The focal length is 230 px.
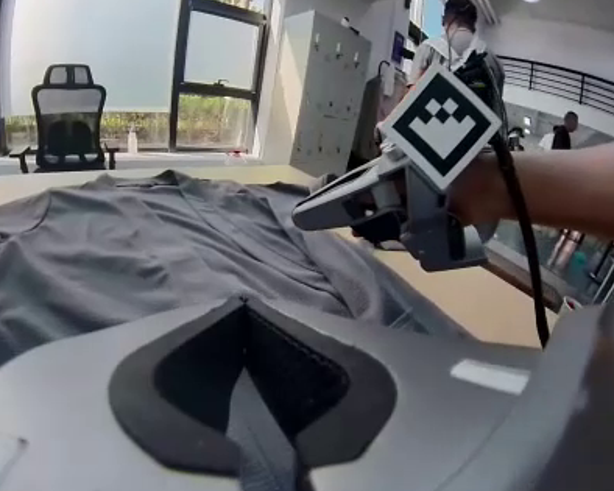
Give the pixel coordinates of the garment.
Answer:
[133,245]

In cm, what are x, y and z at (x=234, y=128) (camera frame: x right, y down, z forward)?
(-75.7, -127.6, 227.0)

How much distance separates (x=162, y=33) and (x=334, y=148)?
2.025 metres

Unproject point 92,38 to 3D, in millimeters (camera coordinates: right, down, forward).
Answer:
(-1660, -1636, 879)

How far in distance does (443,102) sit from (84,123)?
184.3 cm

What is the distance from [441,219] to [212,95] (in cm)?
243.6

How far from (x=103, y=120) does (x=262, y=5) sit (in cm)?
205.8

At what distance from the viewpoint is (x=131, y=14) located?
966 mm

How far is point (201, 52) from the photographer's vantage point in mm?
1553

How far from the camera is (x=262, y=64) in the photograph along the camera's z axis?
195.2 centimetres

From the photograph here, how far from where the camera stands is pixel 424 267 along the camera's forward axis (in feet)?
0.729

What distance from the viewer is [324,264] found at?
0.356 meters

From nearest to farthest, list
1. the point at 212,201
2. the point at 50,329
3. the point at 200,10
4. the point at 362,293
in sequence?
the point at 50,329
the point at 362,293
the point at 212,201
the point at 200,10

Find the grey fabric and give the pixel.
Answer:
[270,454]

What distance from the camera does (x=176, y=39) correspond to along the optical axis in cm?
132.1

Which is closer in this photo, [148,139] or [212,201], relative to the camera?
[212,201]

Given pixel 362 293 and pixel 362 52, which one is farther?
pixel 362 52

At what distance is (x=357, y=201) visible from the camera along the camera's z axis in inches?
8.21

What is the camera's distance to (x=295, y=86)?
1.751m
